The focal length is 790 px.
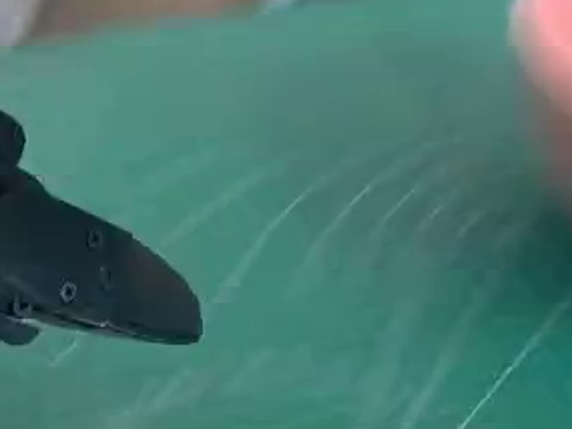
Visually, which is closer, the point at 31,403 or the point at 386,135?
the point at 31,403

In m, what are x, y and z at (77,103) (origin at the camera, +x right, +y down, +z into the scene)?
(-0.117, -0.062, 0.428)

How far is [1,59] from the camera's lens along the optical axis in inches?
17.95

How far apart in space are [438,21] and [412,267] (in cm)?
21.1

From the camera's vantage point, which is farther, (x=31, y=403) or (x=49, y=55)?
(x=49, y=55)

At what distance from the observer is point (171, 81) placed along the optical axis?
44.5 cm

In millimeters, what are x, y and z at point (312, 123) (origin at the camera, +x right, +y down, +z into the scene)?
(13, -49, 424)

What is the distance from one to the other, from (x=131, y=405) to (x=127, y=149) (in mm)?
149

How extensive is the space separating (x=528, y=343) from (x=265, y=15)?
0.269 m

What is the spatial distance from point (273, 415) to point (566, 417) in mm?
106

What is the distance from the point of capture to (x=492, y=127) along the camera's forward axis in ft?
1.407

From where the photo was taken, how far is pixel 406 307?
0.340 metres

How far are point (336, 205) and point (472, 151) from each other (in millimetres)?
83

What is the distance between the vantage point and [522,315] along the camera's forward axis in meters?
0.341

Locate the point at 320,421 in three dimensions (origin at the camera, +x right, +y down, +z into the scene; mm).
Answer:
(11, 75, 301)

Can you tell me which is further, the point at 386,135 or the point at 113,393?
the point at 386,135

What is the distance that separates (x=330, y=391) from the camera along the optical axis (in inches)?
12.19

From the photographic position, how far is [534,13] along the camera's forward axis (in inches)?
13.40

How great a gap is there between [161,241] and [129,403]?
0.083m

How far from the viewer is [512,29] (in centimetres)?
50.0

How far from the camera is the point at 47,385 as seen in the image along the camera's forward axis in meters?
0.301
